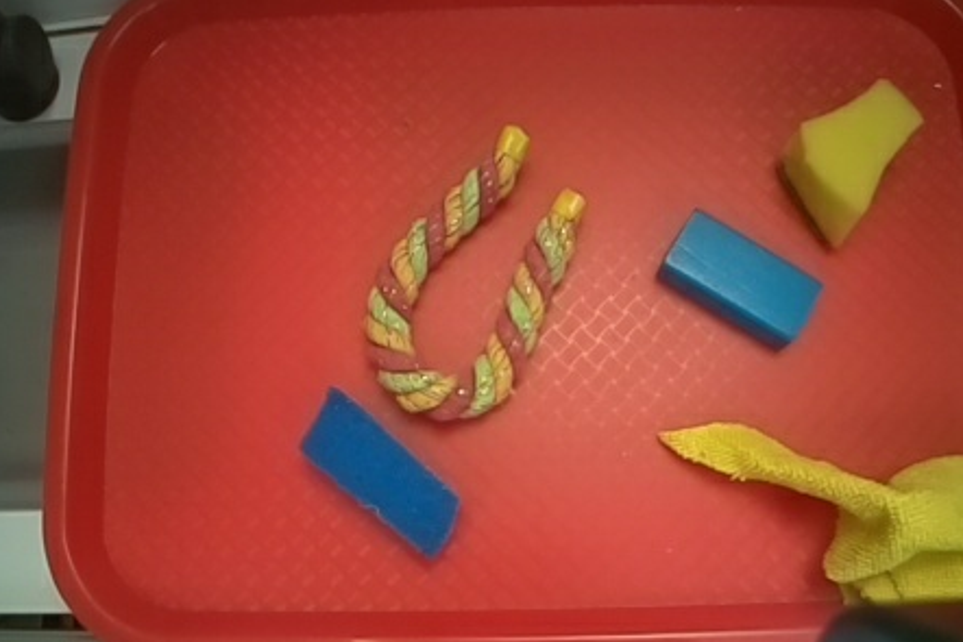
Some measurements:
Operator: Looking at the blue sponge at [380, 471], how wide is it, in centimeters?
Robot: About 2.8 centimeters
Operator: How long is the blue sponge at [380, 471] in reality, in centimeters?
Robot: About 6.6 centimeters
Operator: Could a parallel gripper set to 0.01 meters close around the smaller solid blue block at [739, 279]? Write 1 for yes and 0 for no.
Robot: 0
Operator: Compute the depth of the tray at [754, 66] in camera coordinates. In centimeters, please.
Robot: About 30.1 centimeters
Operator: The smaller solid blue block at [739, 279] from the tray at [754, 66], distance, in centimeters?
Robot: About 10.0 centimeters
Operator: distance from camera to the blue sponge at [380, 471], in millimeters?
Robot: About 264 millimeters
